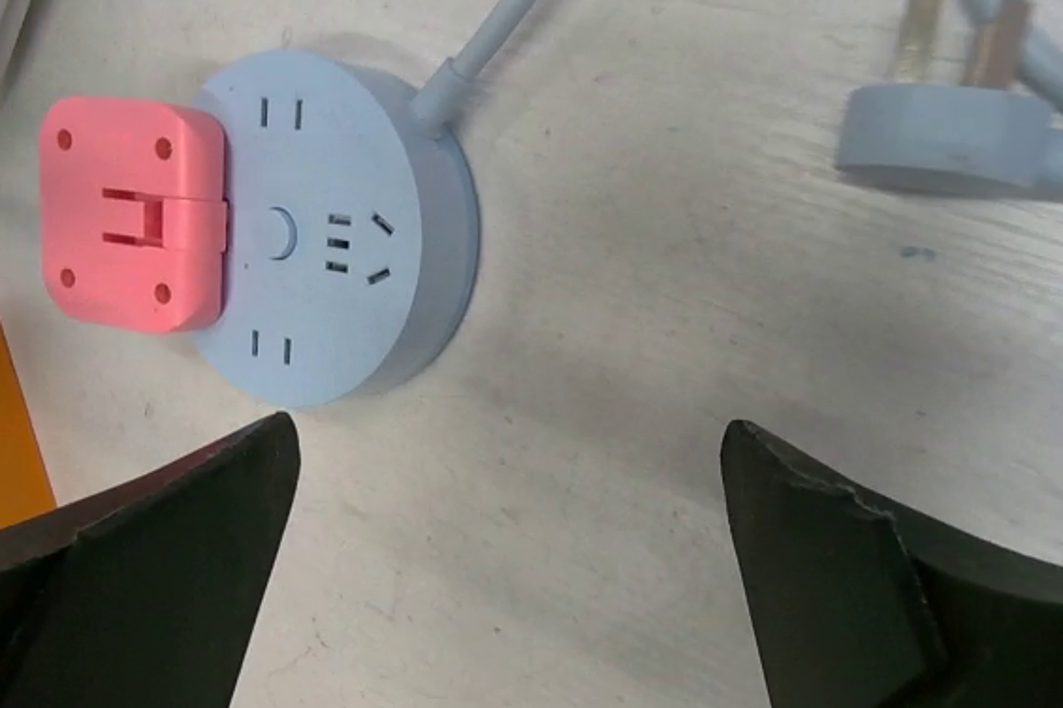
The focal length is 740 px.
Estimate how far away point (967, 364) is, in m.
0.164
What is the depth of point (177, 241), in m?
0.203
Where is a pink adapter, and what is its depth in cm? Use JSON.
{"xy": [134, 211], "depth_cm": 20.6}
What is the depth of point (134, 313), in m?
0.211
